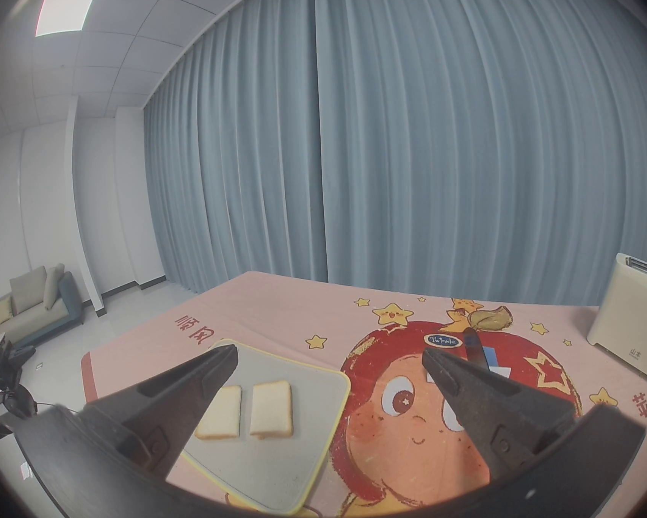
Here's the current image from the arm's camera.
[request] Compute the depth of the halves @ [220, 411] in camera coordinates. Say it as you would aloud.
[reply] Nineteen centimetres
[request] Roughly how much farther back than the black-handled knife @ [477, 346] is the spot at [359, 288]? Say it as you would aloud.
[reply] Thirty-one centimetres
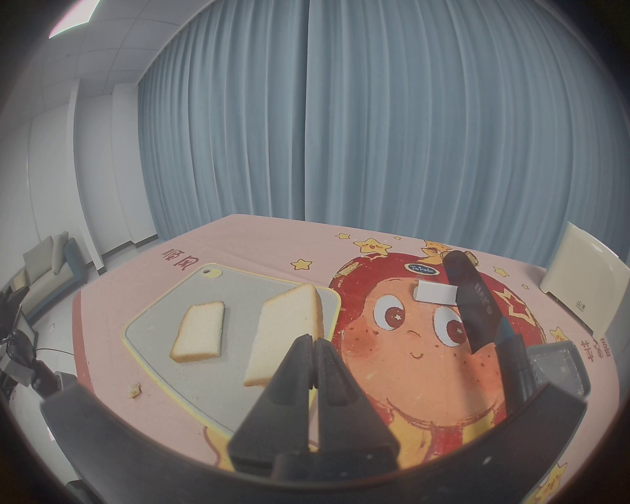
[request] Compute the depth of the spot at [247, 323] in camera coordinates. Say it as you would aloud.
[reply] Eighteen centimetres
[request] Roughly how much farther back than the small white tag @ [435, 292] is the spot at [353, 254]? Say it as you would aloud.
[reply] Thirteen centimetres
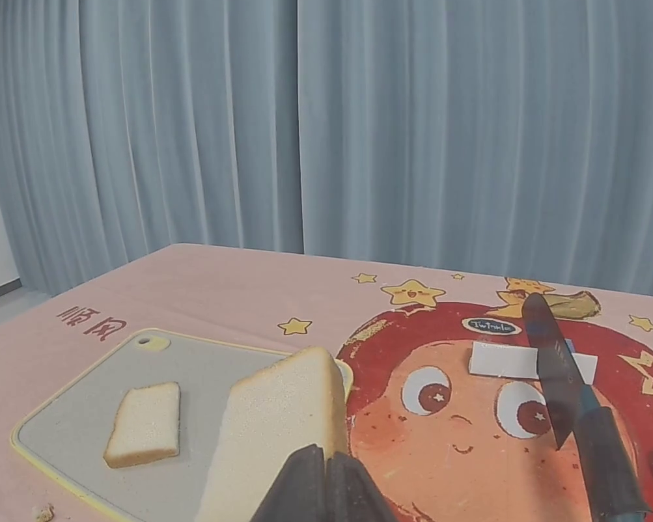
[request] Compute the depth of the spot at [40, 374] in camera coordinates. Say it as you would aloud.
[reply] Twenty-eight centimetres
[request] Roughly how much farther back than the spot at [271, 433] is the spot at [195, 380]? Say it as you would aloud.
[reply] Eighteen centimetres
